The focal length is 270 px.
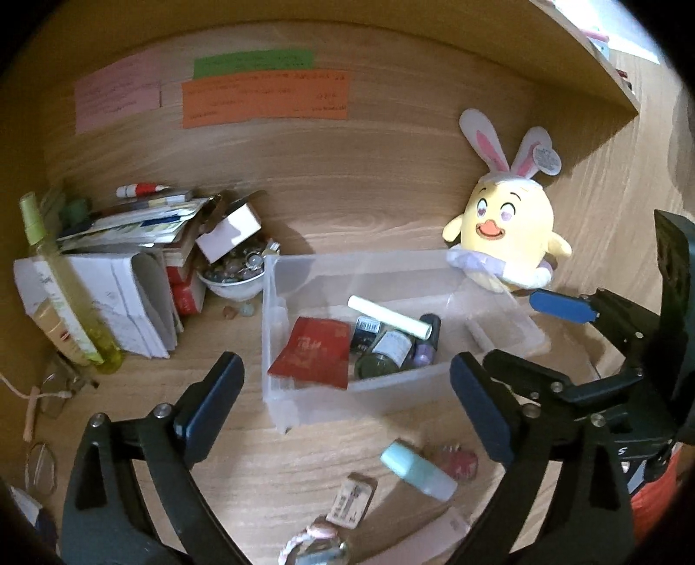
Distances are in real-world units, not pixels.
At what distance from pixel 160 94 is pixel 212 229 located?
0.647 feet

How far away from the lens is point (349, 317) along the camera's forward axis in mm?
321

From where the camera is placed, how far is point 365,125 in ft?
1.002

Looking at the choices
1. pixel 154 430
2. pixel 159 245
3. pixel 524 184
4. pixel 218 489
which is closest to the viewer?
pixel 154 430

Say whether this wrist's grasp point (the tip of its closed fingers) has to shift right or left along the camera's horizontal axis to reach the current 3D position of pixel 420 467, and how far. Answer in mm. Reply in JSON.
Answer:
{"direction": "right", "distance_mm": 60}

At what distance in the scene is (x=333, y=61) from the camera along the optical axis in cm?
24.1

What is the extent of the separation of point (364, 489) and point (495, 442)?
15.0 centimetres

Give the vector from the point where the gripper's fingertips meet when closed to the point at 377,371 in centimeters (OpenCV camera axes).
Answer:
(2.5, 4.1, 8.1)

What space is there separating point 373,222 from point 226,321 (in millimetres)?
253

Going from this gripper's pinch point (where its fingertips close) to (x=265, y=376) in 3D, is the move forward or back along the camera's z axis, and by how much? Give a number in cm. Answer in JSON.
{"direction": "forward", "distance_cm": 3.3}

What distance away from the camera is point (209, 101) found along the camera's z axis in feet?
0.762

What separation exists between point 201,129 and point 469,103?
374mm

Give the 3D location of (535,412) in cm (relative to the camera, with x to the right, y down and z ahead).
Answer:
(6.0, 4.2, 6.1)

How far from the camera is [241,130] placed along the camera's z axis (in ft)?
0.882

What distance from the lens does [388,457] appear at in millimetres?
182

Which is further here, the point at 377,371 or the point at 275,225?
the point at 275,225

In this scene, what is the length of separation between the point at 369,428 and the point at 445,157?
1.234 ft

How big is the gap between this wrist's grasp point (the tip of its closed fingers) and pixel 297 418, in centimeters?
10.5

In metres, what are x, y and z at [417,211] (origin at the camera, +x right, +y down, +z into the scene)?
(0.113, -0.112, 0.406)

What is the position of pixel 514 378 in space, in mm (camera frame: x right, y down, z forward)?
(88, 51, 113)

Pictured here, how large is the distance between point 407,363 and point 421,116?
0.319 m

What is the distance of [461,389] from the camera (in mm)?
95

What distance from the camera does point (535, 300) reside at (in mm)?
176

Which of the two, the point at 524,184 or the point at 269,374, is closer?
the point at 269,374

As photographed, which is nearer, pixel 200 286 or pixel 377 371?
pixel 377 371

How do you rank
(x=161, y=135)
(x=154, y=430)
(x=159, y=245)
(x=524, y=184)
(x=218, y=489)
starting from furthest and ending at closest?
(x=524, y=184) → (x=161, y=135) → (x=159, y=245) → (x=218, y=489) → (x=154, y=430)

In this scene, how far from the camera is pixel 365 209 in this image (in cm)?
38.3
